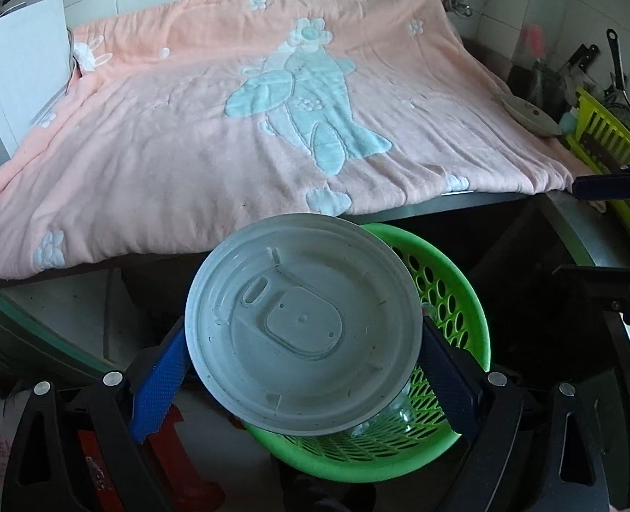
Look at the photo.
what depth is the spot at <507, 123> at 43.7 cm
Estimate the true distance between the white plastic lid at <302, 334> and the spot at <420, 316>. 4.9 cm
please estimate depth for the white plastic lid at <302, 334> 11.5 cm
